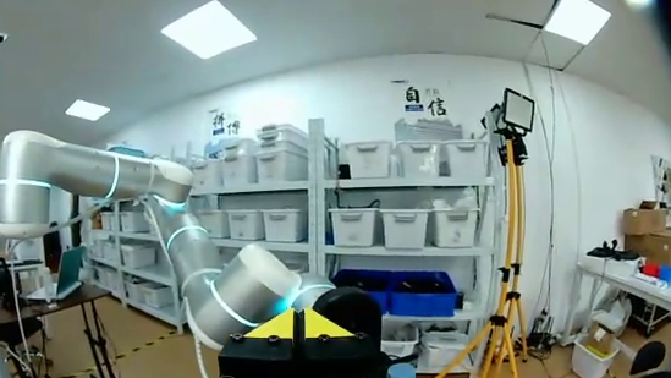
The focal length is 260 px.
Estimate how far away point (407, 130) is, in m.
1.915
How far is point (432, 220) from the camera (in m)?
1.409
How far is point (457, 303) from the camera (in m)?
1.388
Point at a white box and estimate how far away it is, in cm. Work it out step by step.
Location: (284, 224)
Edge pixels: (284, 209), (284, 241)
Size in pixels = 241 - 209 = 32 px
Physical size ~ 22.6 cm
Distance = focal length * physical size / size in pixels = 260 * 22.6 / 32 = 183.6 cm
